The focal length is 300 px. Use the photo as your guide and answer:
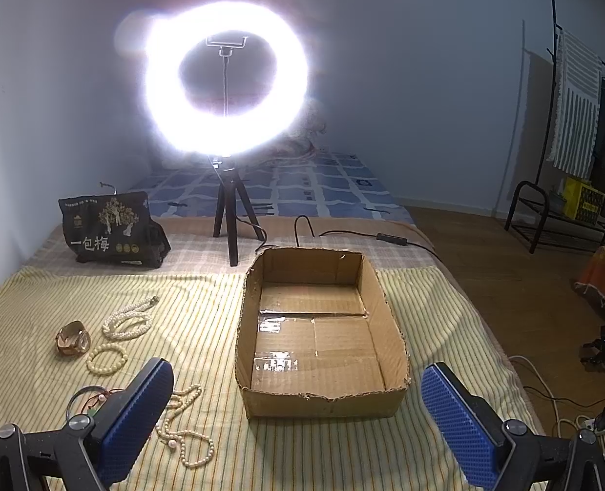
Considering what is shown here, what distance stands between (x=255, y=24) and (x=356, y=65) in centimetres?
137.7

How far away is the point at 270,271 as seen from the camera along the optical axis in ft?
1.551

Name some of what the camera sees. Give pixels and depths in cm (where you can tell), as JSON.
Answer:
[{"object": "loose bead necklace", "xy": [187, 432]}, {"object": "empty cardboard box", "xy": [317, 338], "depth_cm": 37.6}]

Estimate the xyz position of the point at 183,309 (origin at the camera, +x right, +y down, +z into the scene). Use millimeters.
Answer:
(-178, 94, 420)

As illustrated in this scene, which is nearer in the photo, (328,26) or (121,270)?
(121,270)

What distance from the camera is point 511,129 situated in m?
1.621

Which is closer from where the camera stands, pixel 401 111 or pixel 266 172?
pixel 266 172

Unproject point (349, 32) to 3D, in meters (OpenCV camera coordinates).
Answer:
(0.279, -1.241, 1.412)

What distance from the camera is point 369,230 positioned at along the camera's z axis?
0.705 m

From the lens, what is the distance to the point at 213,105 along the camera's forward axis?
0.467 meters

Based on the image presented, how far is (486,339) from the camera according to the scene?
37.8 cm

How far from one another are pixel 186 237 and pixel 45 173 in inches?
18.33

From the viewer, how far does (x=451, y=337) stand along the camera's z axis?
38.4cm

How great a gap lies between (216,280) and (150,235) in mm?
156

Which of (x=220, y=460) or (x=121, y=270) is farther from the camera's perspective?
(x=121, y=270)

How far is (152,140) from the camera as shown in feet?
3.805

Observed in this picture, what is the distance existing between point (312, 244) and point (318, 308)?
0.698ft

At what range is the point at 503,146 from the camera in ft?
5.529
